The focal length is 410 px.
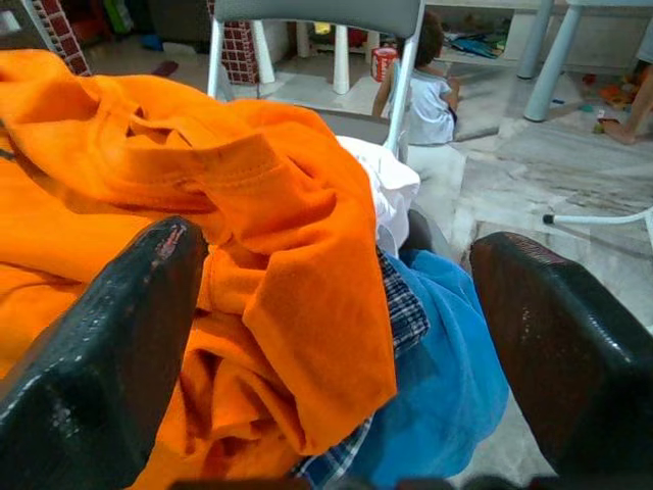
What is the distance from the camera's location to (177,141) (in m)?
0.195

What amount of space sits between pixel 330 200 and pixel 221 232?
43 millimetres

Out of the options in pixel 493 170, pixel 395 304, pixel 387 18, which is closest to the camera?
pixel 395 304

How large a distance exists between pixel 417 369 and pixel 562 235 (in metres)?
1.163

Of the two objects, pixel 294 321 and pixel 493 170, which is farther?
pixel 493 170

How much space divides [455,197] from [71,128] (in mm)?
1244

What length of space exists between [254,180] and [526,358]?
0.099m

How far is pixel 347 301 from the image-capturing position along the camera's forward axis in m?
0.137

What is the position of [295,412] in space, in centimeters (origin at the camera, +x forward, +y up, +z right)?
(14.4, -6.0, -1.1)

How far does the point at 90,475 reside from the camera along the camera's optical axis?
6.1cm

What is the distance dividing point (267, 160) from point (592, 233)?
1308mm

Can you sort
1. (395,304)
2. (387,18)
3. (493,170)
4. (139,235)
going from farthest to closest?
1. (493,170)
2. (387,18)
3. (395,304)
4. (139,235)

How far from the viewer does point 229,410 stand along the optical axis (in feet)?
0.454

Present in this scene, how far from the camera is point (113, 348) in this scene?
0.197 ft

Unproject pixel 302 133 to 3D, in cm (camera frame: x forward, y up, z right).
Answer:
(23.4, 6.1, -1.4)

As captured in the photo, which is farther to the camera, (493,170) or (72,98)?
(493,170)

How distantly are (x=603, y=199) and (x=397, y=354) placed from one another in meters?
1.382

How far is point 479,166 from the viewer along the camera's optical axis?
1452 mm

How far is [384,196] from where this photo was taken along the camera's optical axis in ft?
1.014

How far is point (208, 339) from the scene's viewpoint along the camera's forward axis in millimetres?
140

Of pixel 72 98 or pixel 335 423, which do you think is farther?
pixel 72 98

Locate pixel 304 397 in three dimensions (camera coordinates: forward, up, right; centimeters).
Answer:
(13.5, -5.1, -0.7)

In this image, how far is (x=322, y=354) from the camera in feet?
0.446
